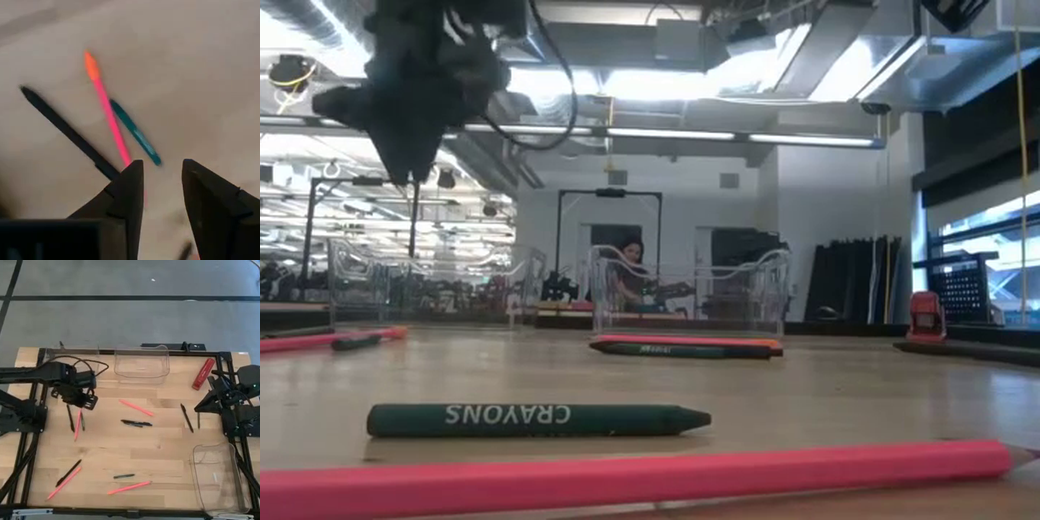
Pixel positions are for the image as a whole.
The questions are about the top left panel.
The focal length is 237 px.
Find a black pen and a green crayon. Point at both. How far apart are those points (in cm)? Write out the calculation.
Black pen: at (66, 132), depth ≈ 23.6 cm
Green crayon: at (135, 132), depth ≈ 24.5 cm
Offset across the image ≈ 6.9 cm
Depth offset = 24.5 − 23.6 = 0.9 cm
Total distance = √(offset across the image² + depth offset²) = √(6.9² + 0.9²) = 7.0 cm
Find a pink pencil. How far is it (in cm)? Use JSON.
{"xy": [109, 118], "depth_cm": 24.0}
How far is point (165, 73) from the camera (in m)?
0.230
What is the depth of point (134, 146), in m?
0.253
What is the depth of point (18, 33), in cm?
20.5
